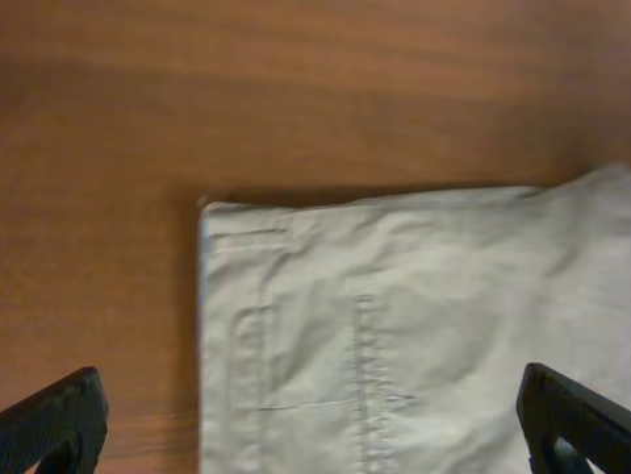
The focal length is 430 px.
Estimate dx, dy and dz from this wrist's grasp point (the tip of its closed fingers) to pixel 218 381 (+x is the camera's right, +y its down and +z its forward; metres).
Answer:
(-0.062, 0.060, 0.184)

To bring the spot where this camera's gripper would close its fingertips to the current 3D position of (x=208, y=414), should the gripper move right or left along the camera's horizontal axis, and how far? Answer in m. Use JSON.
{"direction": "left", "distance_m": 0.068}

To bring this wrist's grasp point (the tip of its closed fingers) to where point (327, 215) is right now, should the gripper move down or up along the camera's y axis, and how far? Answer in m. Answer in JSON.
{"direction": "up", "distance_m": 0.051}

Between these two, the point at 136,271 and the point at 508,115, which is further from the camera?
the point at 508,115

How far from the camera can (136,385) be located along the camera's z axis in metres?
0.275

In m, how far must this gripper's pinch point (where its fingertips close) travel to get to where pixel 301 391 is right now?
0.210

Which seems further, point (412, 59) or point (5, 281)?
point (412, 59)

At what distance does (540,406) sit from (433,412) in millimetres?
242

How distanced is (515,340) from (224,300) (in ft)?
0.770

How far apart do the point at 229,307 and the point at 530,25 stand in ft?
1.341

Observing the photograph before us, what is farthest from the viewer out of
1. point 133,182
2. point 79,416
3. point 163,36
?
point 163,36

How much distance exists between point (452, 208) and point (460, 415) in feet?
0.535

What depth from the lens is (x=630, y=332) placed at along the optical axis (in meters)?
0.381

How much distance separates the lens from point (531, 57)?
0.424 meters

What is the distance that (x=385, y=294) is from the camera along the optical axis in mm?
324

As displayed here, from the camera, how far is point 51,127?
29.6 centimetres

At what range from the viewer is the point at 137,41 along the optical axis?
32.5 cm

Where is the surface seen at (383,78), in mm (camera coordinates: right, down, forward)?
(59, -139, 374)

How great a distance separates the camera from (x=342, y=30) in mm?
374

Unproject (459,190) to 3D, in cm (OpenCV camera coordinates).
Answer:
(12.4, -4.0, 36.7)

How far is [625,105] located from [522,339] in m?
0.286

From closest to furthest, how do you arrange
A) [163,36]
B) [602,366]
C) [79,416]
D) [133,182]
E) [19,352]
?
[79,416] < [19,352] < [133,182] < [163,36] < [602,366]

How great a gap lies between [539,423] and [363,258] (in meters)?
0.242

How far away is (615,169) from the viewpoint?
420mm

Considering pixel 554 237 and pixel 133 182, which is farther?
pixel 554 237

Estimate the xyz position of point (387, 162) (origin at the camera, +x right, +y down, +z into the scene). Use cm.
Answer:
(6.0, -6.2, 35.7)

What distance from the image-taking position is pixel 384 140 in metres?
0.361
